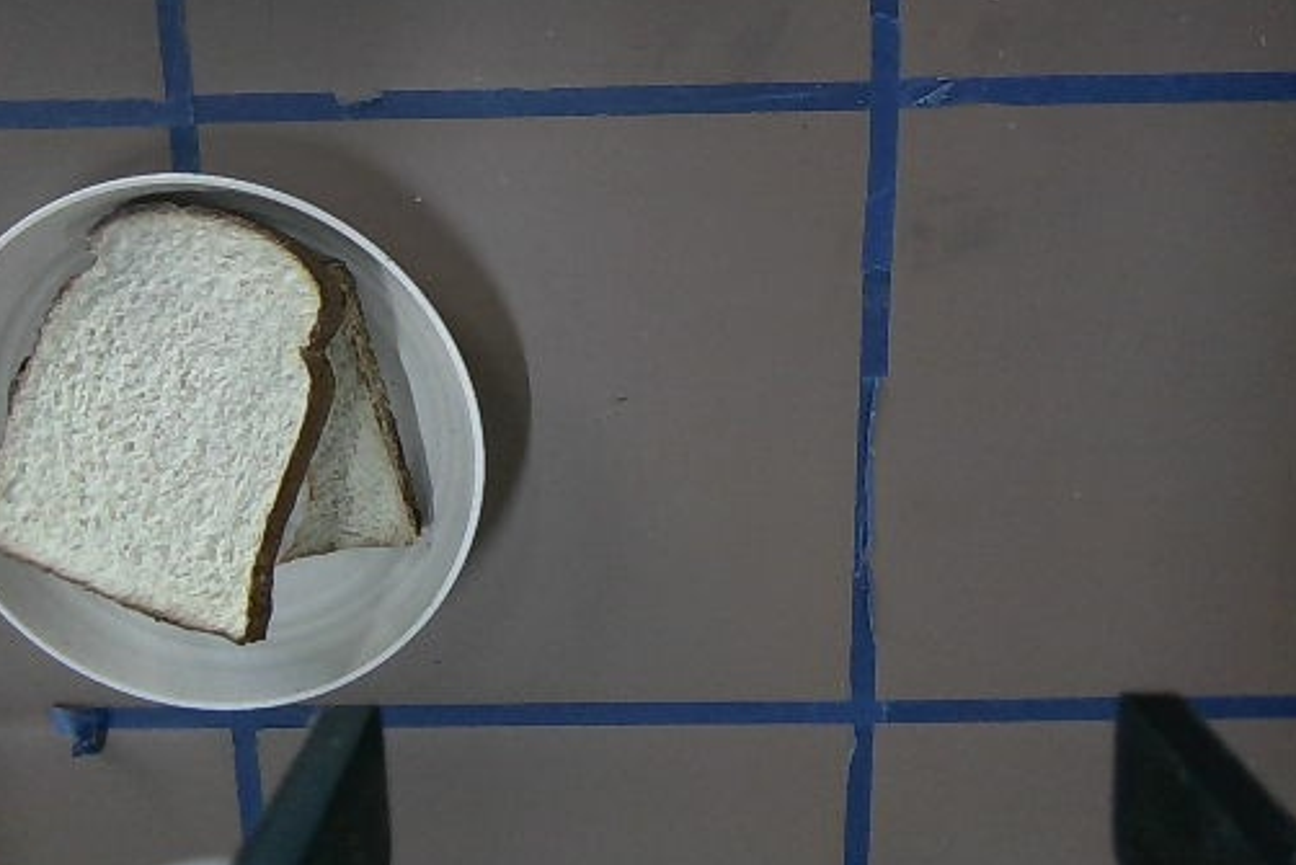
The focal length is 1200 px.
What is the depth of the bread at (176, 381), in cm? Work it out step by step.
Real size ≈ 13.3 cm
Endpoints: (113, 597), (225, 216)
Size in the image = sqrt((225 - 113)^2 + (597 - 216)^2) = 397 px
Depth = focal length * real size / size in the image = 1200 * 13.3 / 397 = 40.2 cm
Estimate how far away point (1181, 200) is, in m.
0.421
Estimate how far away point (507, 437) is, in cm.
44.7
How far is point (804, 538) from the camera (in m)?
0.453
